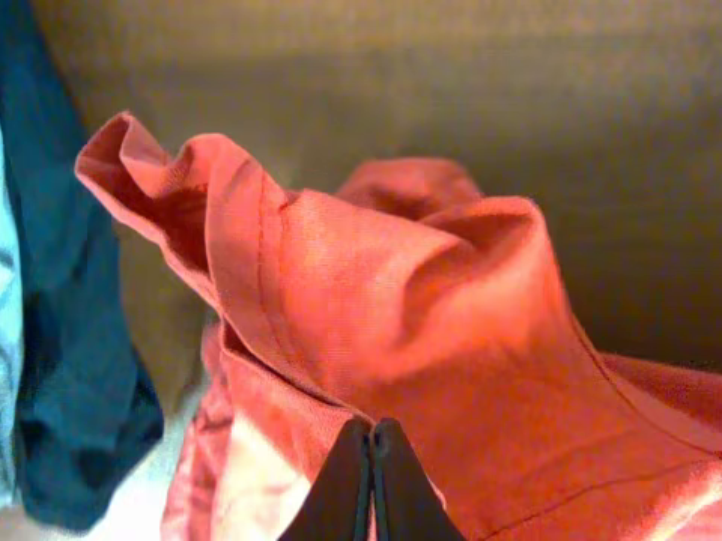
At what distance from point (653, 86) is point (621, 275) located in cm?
9.7

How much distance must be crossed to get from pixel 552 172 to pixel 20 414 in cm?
28.8

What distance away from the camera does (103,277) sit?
9.19 inches

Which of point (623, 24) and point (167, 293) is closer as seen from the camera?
point (623, 24)

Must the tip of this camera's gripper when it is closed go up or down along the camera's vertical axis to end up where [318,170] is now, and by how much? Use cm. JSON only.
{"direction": "up", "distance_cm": 8.7}

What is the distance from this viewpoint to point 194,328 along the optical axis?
0.921 feet

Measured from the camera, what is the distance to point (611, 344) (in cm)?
26.4

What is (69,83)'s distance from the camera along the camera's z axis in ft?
0.852

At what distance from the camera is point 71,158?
0.236m

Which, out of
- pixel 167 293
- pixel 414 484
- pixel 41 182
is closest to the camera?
pixel 414 484

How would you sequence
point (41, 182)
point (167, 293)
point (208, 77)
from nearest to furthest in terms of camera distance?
point (41, 182) → point (208, 77) → point (167, 293)

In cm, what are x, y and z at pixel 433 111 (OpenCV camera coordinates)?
(3.7, -8.1, 24.8)

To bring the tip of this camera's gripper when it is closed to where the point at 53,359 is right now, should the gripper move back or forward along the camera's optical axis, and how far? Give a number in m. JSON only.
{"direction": "forward", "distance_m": 0.130}

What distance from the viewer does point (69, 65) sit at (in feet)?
0.846

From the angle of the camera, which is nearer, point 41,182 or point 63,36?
point 41,182

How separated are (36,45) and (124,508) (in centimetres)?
26.6

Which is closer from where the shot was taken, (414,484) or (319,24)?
(414,484)

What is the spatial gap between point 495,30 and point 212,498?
0.287 metres

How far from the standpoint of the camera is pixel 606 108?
0.790 feet

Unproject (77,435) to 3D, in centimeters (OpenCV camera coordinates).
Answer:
(-12.8, 7.4, 22.3)

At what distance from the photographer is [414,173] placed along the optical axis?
0.249 m

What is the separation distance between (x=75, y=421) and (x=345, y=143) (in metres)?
0.182

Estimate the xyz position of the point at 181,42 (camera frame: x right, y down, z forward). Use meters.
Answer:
(-0.092, -0.116, 0.252)

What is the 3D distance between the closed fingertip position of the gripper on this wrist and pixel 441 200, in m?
0.169

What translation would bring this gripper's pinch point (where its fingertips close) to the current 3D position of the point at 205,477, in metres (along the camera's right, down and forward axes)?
(-0.089, 0.081, 0.178)

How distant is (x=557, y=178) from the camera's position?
24.9cm
